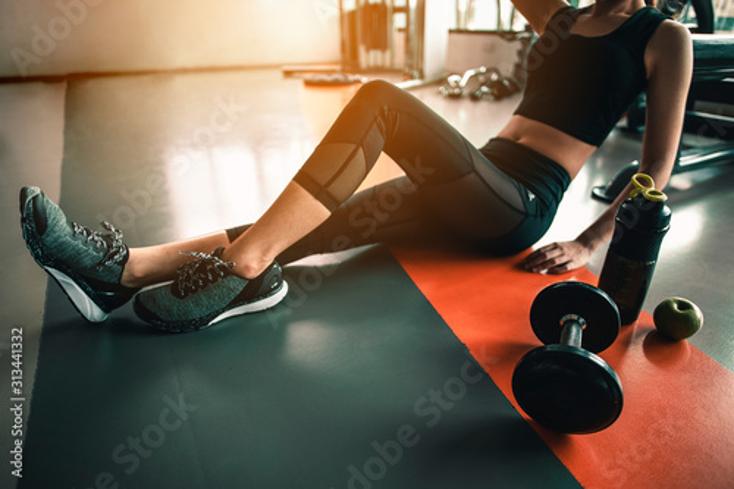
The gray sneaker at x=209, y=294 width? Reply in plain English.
Somewhere near 0.12 metres.
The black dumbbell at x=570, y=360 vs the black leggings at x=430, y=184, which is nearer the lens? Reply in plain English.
That's the black dumbbell.
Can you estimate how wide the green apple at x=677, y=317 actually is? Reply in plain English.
It measures about 0.07 metres.
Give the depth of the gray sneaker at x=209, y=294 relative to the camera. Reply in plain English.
It's 0.85 metres away.
